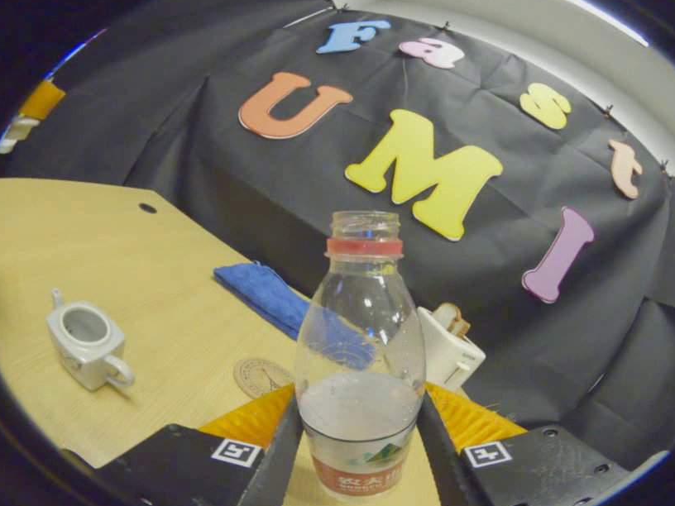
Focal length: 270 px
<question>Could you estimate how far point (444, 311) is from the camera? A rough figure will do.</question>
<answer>The depth is 54 centimeters.</answer>
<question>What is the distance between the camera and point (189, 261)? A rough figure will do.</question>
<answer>Looks like 52 centimeters.</answer>
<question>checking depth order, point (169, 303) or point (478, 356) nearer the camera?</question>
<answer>Going with point (169, 303).</answer>
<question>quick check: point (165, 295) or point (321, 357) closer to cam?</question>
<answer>Point (321, 357) is closer.</answer>
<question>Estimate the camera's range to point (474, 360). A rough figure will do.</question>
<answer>I'd estimate 41 centimeters.</answer>
